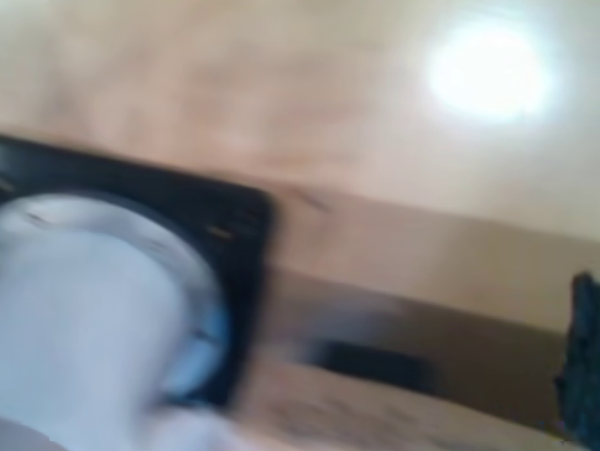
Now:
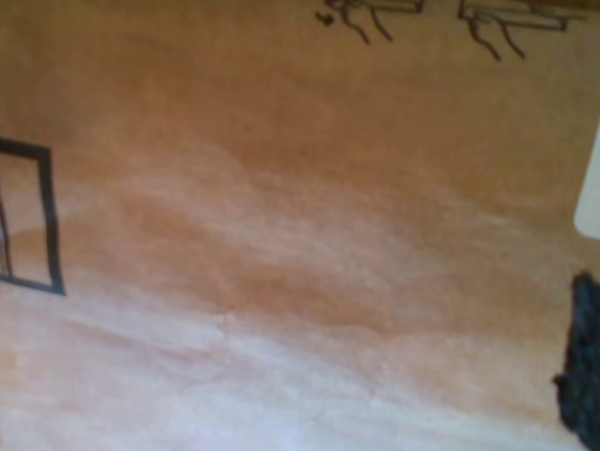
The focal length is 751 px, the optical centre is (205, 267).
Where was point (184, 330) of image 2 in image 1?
out of view
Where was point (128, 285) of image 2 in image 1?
out of view
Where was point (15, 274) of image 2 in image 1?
out of view
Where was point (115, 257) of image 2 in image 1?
out of view
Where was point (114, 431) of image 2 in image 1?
out of view
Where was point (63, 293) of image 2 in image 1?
out of view
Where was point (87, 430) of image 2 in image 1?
out of view
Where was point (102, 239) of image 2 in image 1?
out of view
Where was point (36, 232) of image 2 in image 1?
out of view
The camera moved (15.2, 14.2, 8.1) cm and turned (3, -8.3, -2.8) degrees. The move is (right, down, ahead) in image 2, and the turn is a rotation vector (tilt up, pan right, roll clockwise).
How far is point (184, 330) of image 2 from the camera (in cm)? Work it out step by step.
In image 1: out of view, so can't triangulate
Depth by eye ≈ 18.3 cm
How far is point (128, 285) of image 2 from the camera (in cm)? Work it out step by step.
In image 1: out of view, so can't triangulate
Depth by eye ≈ 17.9 cm
